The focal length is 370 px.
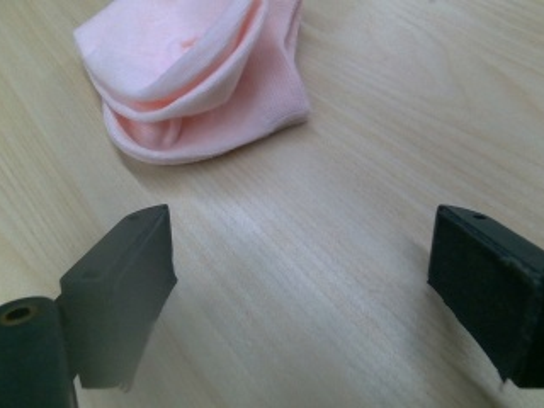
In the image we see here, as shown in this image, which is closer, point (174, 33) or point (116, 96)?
point (116, 96)

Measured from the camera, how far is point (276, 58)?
0.447ft

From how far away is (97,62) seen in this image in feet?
0.47

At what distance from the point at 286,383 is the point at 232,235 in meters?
0.05

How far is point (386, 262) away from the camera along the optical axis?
0.11 m

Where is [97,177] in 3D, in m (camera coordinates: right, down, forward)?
(-0.066, -0.010, 0.138)

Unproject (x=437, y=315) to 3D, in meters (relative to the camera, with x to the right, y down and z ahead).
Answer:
(0.046, 0.031, 0.103)

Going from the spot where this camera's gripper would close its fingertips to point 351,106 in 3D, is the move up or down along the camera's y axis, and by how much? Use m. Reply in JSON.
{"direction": "up", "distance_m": 0.044}

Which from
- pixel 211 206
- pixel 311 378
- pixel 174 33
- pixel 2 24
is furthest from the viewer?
pixel 2 24

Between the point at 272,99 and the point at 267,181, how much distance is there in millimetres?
30

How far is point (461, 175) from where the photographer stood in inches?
4.85

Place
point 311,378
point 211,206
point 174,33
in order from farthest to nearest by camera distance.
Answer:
point 174,33, point 211,206, point 311,378

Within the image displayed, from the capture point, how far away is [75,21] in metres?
0.19

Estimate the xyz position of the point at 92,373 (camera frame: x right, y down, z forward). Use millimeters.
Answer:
(-31, 30, 64)

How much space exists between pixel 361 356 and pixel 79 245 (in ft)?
0.32

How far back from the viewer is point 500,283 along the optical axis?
0.225 feet

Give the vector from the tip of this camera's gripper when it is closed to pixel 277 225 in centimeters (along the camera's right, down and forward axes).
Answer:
(-0.6, 0.1, 0.8)

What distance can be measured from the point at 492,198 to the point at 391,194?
3.1cm

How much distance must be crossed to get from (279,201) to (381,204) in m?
0.03

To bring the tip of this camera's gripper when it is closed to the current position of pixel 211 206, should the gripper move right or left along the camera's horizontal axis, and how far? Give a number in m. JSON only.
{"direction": "left", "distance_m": 0.029}

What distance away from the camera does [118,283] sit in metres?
0.06

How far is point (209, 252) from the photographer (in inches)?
4.67

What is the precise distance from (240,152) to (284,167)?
0.060ft

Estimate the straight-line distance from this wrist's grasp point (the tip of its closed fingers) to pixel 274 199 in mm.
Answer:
17

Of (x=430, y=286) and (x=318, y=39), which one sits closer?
(x=430, y=286)

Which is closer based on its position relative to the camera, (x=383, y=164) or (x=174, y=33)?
(x=383, y=164)

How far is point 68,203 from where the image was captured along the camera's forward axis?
0.439 ft
